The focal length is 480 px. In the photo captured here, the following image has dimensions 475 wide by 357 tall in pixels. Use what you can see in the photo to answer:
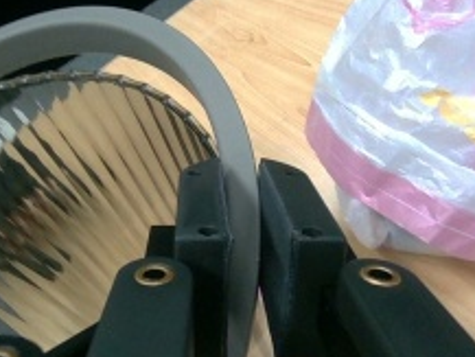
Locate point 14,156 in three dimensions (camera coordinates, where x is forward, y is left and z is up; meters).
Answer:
(0.215, 0.105, 0.010)

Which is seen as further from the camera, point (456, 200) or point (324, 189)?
point (324, 189)

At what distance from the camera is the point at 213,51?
1.914 feet

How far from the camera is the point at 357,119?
0.956 feet

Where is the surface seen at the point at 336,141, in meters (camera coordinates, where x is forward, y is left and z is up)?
(0.305, -0.061, 0.023)

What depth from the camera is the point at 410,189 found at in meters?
0.28

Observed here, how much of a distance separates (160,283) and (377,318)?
3.0cm

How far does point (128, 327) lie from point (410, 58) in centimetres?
25.1

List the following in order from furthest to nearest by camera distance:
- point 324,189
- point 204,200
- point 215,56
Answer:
1. point 215,56
2. point 324,189
3. point 204,200

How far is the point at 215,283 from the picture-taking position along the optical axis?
0.262 feet

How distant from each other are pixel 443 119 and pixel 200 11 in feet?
1.49

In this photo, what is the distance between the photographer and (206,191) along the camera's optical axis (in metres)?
0.10

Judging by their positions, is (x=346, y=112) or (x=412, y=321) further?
(x=346, y=112)

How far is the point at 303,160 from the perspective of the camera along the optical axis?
45.2cm

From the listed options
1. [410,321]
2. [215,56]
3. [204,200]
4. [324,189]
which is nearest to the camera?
[410,321]

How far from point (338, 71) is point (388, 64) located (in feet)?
0.13

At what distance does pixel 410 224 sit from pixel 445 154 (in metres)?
0.04

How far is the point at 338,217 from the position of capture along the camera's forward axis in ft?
1.34

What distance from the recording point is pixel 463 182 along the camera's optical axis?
0.864 feet

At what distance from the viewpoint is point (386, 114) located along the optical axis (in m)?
0.28

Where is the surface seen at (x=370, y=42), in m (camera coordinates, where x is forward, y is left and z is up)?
(0.286, -0.077, 0.079)

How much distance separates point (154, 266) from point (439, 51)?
0.795 ft
